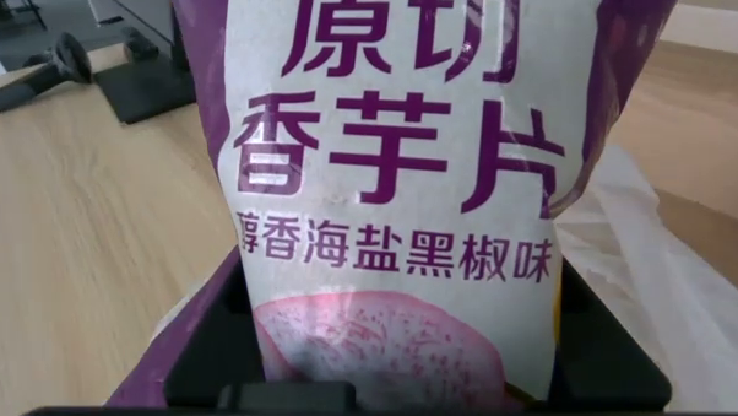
> Taking 10 centimetres as the threshold, is the spot at column 733, row 123 beyond it from the camera?
Yes.
> Hey, which is nearer the camera, the spot at column 683, row 87 or the spot at column 96, row 187?
The spot at column 683, row 87.
> If I'm looking through this camera, how far away is the spot at column 25, row 320?
29 centimetres.
> Is the spot at column 101, row 129 or is the spot at column 53, row 311 the farther one from the camera?
The spot at column 101, row 129.
> Can you tell how far the spot at column 53, row 119 is from the camera?
55 centimetres.
> What is the Euclidean distance between the spot at column 53, row 119 and the spot at column 101, row 129?
9 centimetres.
